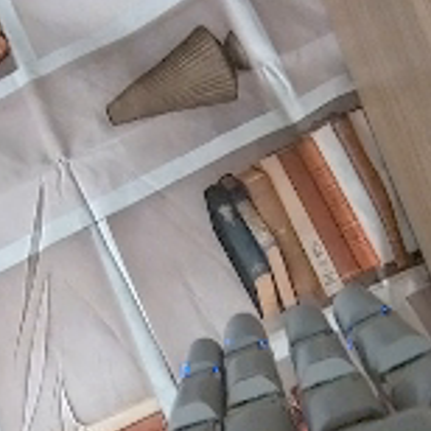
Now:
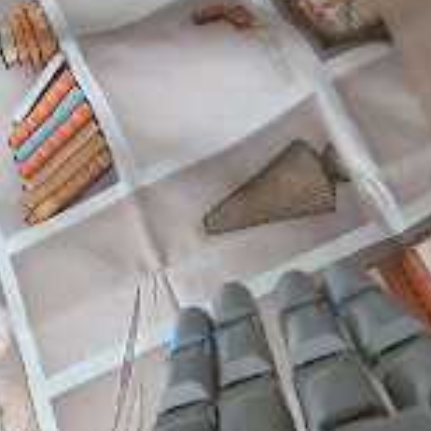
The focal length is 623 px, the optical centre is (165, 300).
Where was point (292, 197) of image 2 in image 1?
[195, 85]
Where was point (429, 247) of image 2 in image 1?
[324, 135]
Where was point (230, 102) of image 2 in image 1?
out of view
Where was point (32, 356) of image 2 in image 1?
out of view
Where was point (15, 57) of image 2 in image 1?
out of view
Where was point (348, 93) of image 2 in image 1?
out of view
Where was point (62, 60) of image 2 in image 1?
out of view
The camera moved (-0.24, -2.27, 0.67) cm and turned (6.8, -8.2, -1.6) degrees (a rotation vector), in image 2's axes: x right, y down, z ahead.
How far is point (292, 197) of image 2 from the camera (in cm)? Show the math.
Same point in image 1: (195, 85)
Lens distortion: small, but non-square pixels can throw off triangulation
Depth: about 57.0 cm
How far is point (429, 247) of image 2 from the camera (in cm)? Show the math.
Same point in image 1: (324, 135)
Lens distortion: small, but non-square pixels can throw off triangulation
Depth: about 51.8 cm
